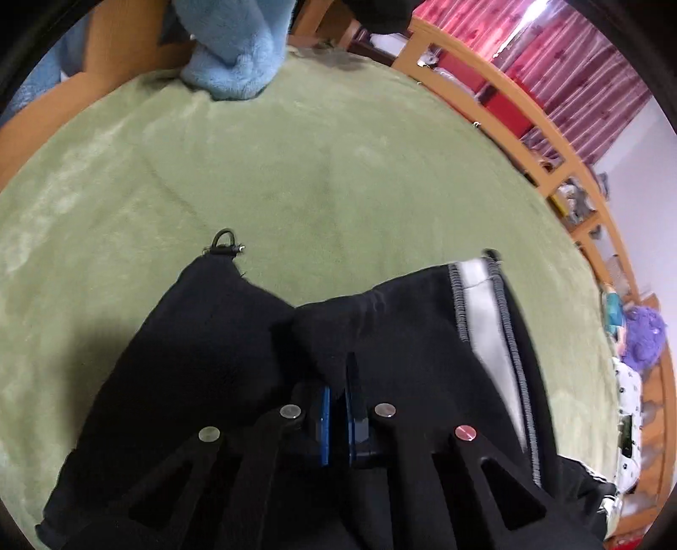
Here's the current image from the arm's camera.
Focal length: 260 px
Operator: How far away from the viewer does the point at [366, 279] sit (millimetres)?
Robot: about 178 mm
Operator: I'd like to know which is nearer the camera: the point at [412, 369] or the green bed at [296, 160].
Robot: the point at [412, 369]
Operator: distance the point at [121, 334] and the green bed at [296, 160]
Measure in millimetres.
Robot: about 192 mm
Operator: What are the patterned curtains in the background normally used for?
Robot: Covering a window
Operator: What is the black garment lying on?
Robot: It is lying on the green bedsheet.
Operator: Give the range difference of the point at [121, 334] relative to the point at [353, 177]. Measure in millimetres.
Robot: about -134 mm
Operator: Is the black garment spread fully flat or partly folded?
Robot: Partly folded
